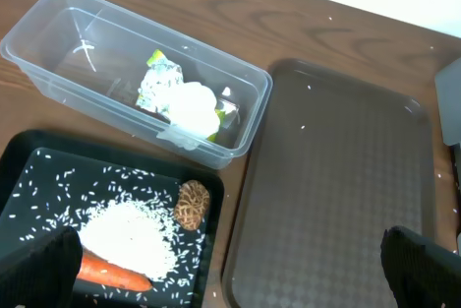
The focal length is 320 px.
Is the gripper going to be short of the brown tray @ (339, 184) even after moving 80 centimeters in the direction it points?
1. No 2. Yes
1
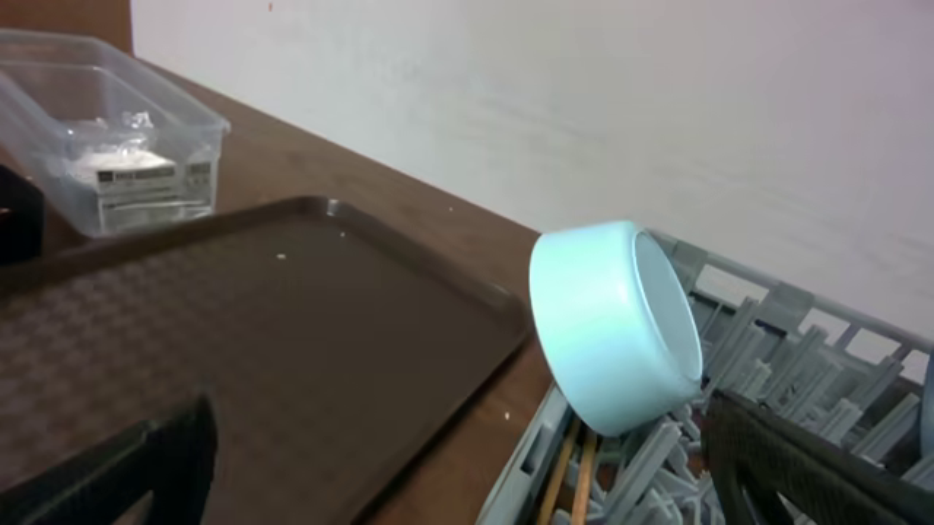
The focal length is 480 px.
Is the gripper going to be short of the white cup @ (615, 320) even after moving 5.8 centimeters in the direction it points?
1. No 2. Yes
2
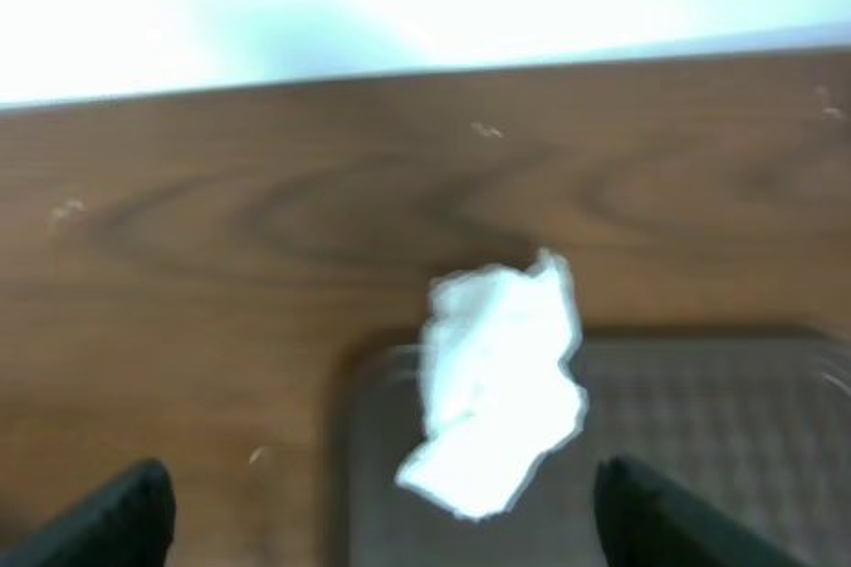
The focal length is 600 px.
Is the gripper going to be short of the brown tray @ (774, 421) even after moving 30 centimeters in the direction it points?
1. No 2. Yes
1
